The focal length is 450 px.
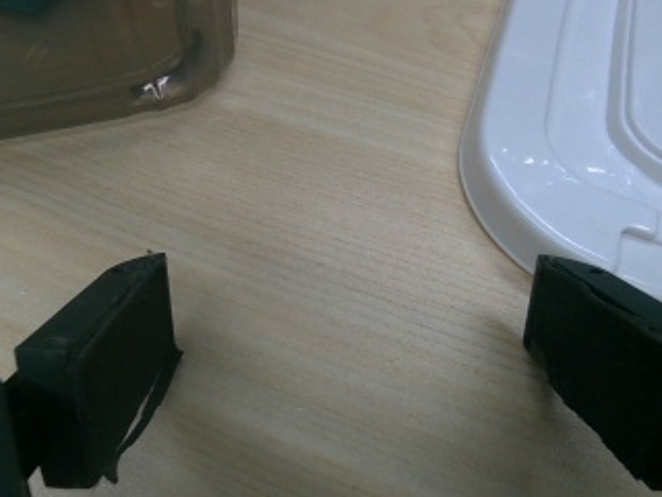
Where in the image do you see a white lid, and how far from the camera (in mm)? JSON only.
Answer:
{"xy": [617, 133], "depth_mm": 125}

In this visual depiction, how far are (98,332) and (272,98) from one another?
0.327 ft

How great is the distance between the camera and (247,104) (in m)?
0.139

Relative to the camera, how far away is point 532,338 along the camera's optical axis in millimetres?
100

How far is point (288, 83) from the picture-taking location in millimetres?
144

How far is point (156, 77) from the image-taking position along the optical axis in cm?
14.0

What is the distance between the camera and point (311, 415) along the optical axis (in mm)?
96

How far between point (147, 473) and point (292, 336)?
1.61 inches

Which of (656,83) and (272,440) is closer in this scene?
(272,440)

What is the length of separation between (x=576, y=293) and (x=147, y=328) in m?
0.072

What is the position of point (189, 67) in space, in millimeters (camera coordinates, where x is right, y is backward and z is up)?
(-46, -143, 59)

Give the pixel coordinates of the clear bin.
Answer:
(48, 71)

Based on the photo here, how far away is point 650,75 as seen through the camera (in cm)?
13.3

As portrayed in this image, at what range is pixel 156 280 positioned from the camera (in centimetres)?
7.9

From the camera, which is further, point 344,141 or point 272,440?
point 344,141

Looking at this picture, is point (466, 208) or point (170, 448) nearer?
point (170, 448)

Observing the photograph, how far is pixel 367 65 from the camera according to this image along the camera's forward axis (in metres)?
0.149

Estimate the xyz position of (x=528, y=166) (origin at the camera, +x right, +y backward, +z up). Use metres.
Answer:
(0.050, -0.115, 0.021)

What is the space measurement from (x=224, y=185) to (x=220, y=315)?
1.50 inches
